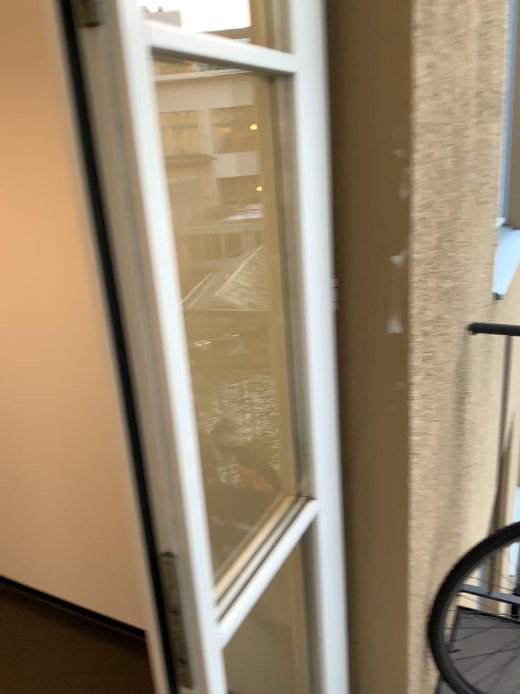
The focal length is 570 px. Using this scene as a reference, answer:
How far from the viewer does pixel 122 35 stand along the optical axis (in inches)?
22.7

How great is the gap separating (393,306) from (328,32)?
51cm

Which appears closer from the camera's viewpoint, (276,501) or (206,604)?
(206,604)

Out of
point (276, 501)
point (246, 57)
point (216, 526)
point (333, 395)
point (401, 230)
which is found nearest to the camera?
point (246, 57)

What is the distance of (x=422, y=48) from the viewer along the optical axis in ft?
3.36

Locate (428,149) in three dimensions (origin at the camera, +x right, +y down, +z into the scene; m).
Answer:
(0.32, -0.36, 1.10)

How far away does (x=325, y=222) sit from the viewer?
1.04 metres

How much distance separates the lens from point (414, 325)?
112cm

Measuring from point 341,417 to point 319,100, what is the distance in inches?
24.8

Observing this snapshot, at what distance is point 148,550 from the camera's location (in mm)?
763

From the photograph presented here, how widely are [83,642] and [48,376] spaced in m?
0.99

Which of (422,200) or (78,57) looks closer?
(78,57)

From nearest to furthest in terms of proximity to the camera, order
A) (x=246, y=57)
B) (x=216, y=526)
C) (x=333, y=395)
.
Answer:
(x=246, y=57), (x=333, y=395), (x=216, y=526)

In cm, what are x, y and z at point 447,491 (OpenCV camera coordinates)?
(55, 45, 169)

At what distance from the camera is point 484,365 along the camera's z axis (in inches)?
91.0

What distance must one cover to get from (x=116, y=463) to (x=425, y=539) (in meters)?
0.97

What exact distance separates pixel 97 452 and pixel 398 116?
1370 mm

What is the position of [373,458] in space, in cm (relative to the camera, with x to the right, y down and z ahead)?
(25, 26, 124)

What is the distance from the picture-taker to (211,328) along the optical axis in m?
1.46

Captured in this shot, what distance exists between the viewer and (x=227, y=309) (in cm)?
140

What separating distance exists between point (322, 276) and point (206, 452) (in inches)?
29.6

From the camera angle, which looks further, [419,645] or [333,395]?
[419,645]

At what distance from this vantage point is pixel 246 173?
125 centimetres
